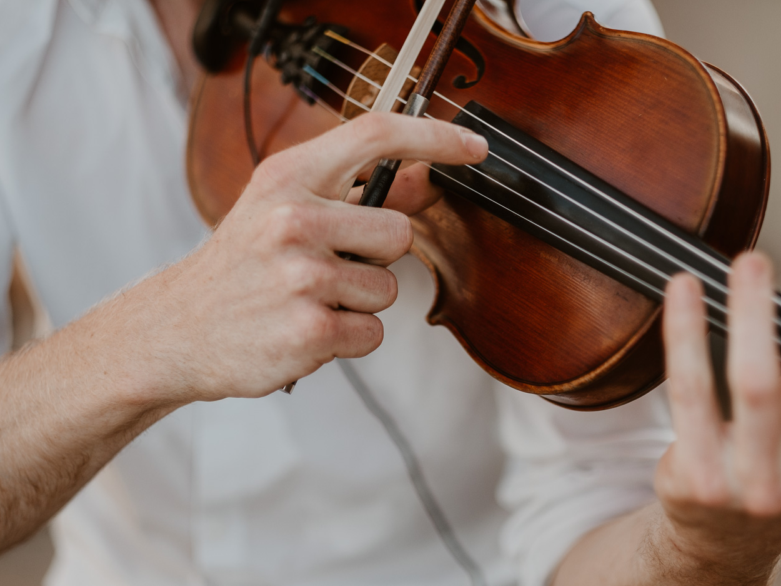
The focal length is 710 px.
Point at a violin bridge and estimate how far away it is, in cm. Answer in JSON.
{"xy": [378, 78], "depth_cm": 33.9}
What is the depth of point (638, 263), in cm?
25.0
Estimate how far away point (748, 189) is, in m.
0.26
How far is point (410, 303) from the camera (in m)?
0.42
